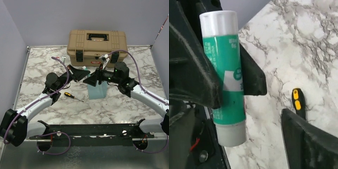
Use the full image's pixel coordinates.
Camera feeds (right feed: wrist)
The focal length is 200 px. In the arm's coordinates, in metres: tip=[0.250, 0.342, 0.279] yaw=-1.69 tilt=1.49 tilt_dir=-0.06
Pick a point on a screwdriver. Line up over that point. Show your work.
Screwdriver: pixel (297, 99)
Spot straight below the gripper: (237, 113)
Error right in the image ≈ -0.022 m (measured parallel to the ground, though from here the point appears right of the landing spot)
Error up in the image ≈ 0.134 m
Image right, in the arm's axes = (cos(yaw), sin(yaw)) = (cos(-1.69), sin(-1.69)) = (-0.119, -0.993)
Image up, in the arm's axes = (-sin(yaw), cos(yaw)) = (0.993, -0.119)
Move = error right · image right + error up · image up = -0.022 · (-0.119, -0.993) + 0.134 · (0.993, -0.119) = (0.136, 0.006) m
New position = tip + move = (0.250, 0.342) + (0.136, 0.006) = (0.386, 0.348) m
Length of the move = √(0.136² + 0.006²) = 0.136 m
Already lined up (within 0.02 m)? 0.136 ≥ 0.02, so no
